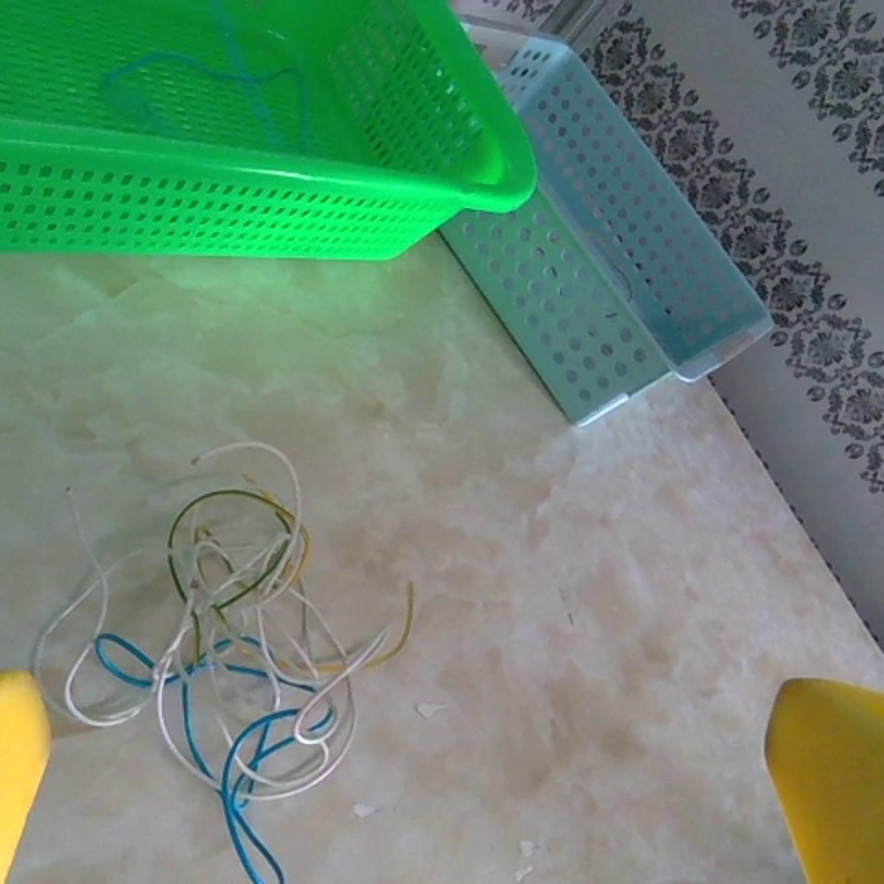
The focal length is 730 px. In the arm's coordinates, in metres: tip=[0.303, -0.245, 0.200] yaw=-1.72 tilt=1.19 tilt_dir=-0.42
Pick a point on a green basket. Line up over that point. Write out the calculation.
Green basket: at (225, 127)
Where the gripper would land: (55, 867)
Error right in the picture ≈ -0.018 m (measured parallel to the ground, though from here the point appears right of the landing spot)
Error up in the picture ≈ 0.371 m
Picture right, in the arm's axes = (cos(yaw), sin(yaw)) = (cos(-1.72), sin(-1.72)) = (-0.149, -0.989)
Picture up, in the arm's axes = (-sin(yaw), cos(yaw)) = (0.989, -0.149)
Move = error right · picture right + error up · picture up = -0.018 · (-0.149, -0.989) + 0.371 · (0.989, -0.149) = (0.370, -0.037) m
Goal = tip + move = (0.303, -0.245) + (0.370, -0.037) = (0.673, -0.282) m
Length of the move = √(0.370² + (-0.037)²) = 0.372 m
Lined up before the move (within 0.02 m)? 0.372 ≥ 0.02, so no
